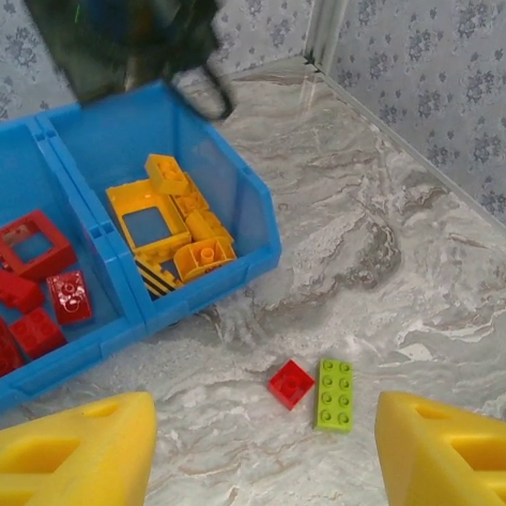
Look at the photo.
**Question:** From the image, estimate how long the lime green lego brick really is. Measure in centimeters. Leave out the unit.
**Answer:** 6.4

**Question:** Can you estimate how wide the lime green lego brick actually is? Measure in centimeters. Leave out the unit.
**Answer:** 3.1

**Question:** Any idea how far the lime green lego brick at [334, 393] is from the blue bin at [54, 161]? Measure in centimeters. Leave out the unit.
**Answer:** 33.8

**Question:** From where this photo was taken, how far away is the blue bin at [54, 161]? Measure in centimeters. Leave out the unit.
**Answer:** 38.7

